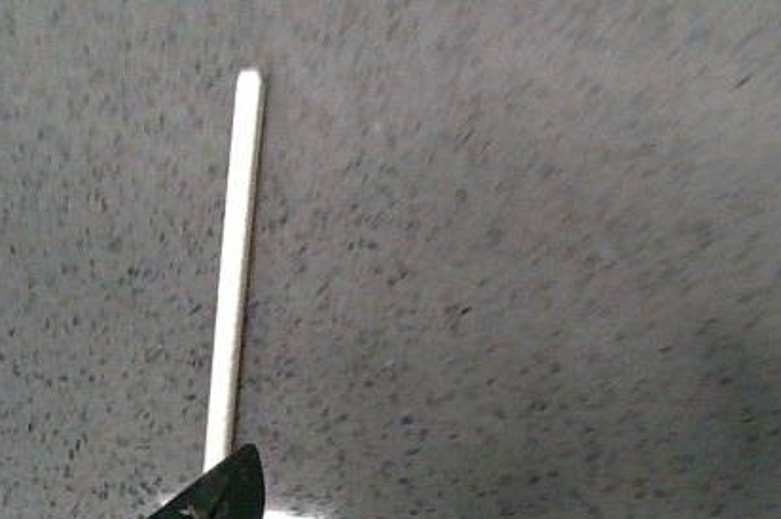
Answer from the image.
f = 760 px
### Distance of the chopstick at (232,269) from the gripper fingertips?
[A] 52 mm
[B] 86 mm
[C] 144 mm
C

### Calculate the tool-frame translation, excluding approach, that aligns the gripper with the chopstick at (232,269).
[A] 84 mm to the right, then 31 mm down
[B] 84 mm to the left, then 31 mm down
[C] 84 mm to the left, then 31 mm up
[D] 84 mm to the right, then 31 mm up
B

